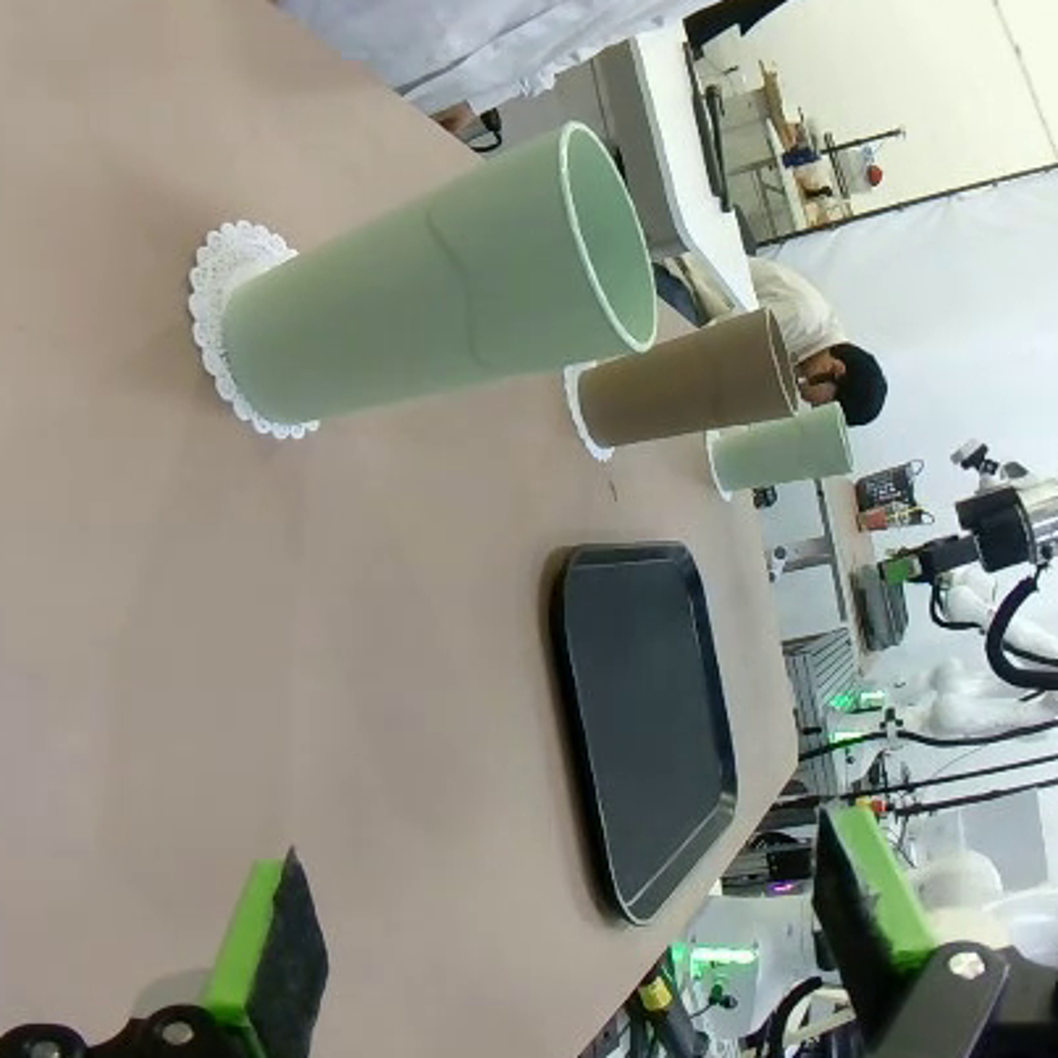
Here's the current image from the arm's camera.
I'm curious how wide the brown cup is. Use centimetres. Just the number.
=> 7.1
How long is the brown cup, measured along its longest visible side? Use centimetres. Just the number.
=> 16.4
